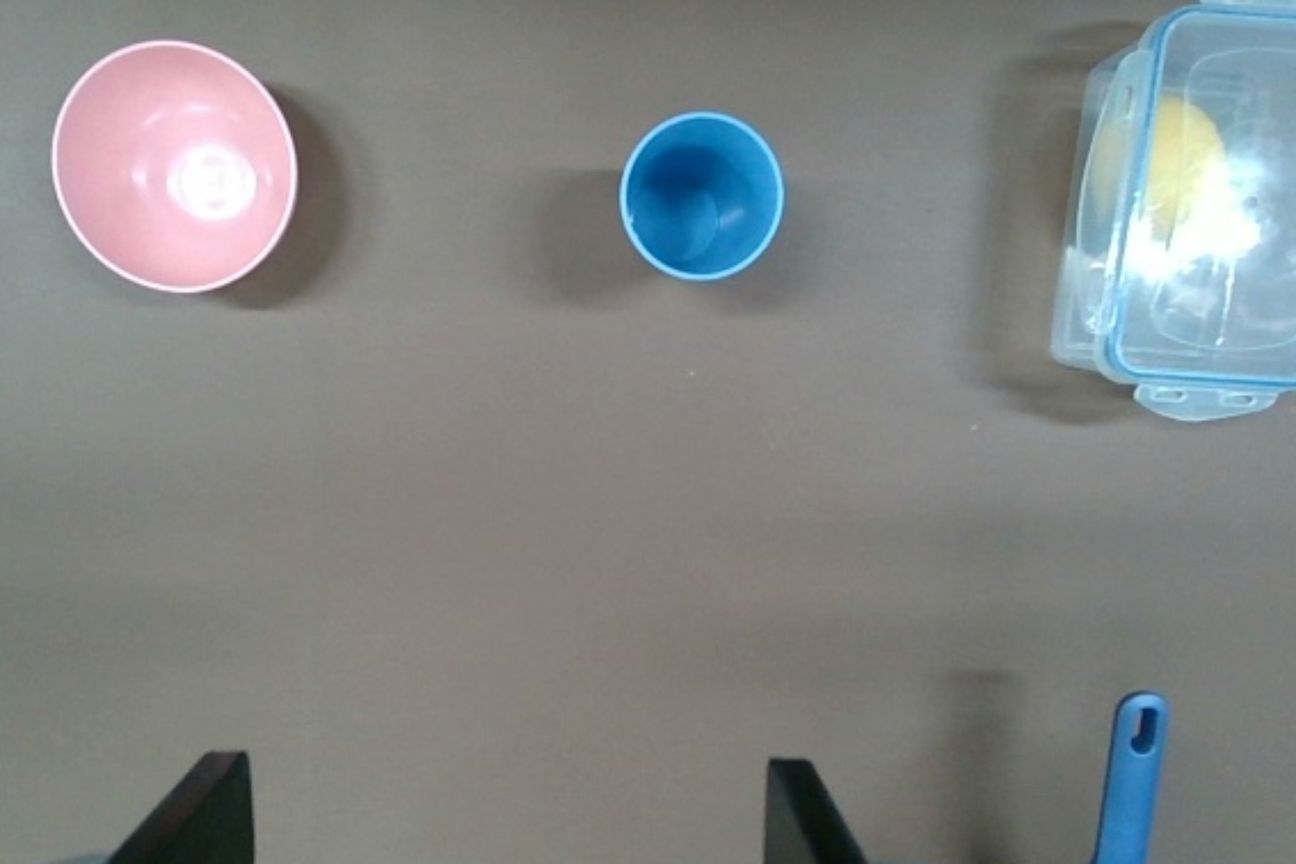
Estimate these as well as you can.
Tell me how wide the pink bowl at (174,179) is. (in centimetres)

roughly 13 cm

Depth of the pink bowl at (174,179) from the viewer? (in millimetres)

roughly 530 mm

